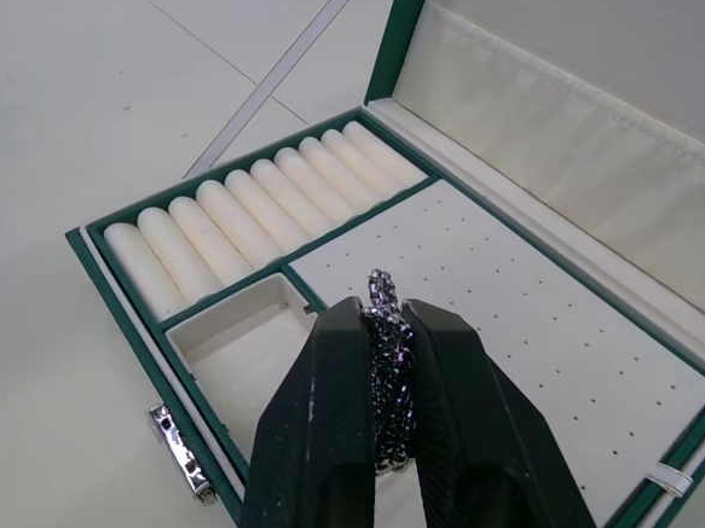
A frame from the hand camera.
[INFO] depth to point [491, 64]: 22.2 cm
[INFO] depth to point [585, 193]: 21.0 cm
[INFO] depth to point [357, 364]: 7.0 cm
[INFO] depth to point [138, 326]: 16.9 cm
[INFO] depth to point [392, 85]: 26.7 cm
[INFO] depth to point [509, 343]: 17.0 cm
